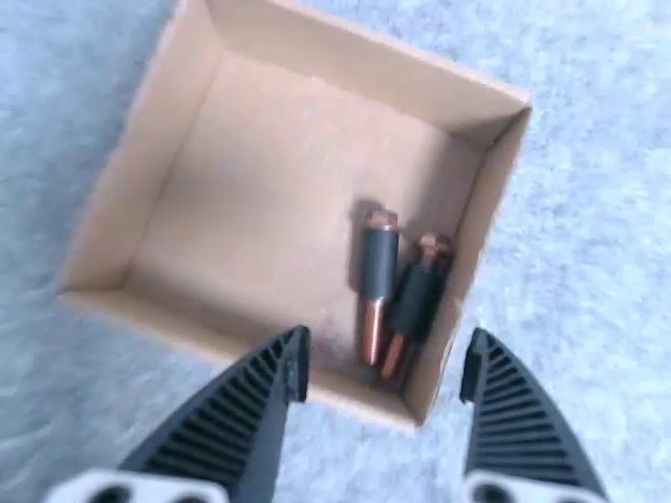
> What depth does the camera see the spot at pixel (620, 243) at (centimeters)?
Depth: 24.1 centimeters.
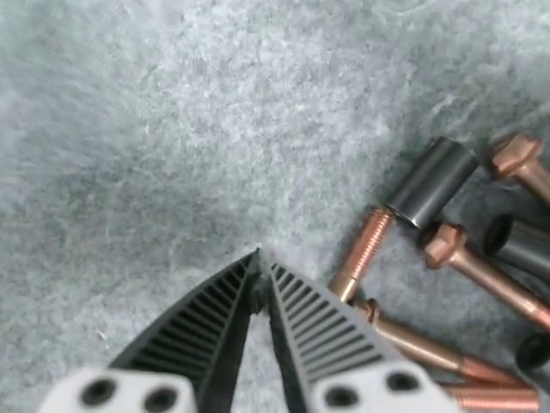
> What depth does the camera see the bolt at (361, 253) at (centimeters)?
Depth: 14.9 centimeters.
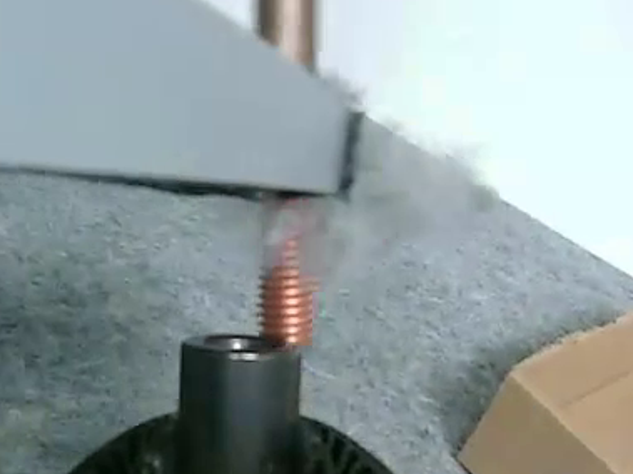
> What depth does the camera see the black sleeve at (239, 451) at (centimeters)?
Depth: 10.7 centimeters.
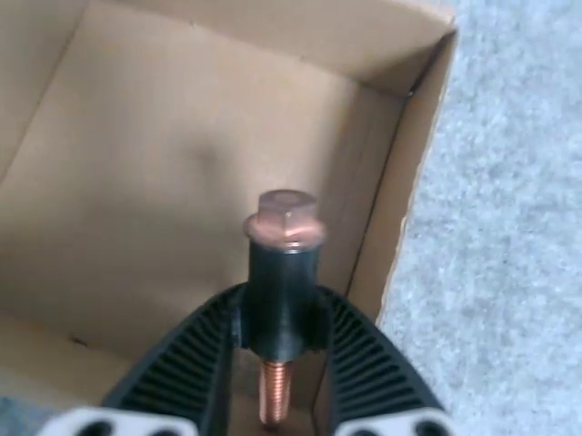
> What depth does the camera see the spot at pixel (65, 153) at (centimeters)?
Depth: 17.4 centimeters.
